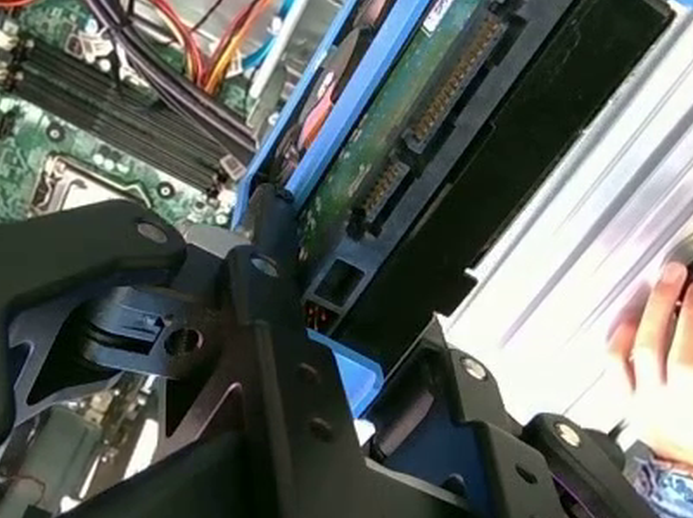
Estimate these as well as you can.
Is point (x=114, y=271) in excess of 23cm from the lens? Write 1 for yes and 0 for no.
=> 0
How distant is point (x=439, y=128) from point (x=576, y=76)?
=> About 2.1cm.
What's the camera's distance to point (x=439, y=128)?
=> About 11.4cm.
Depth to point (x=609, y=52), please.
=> About 10.7cm.
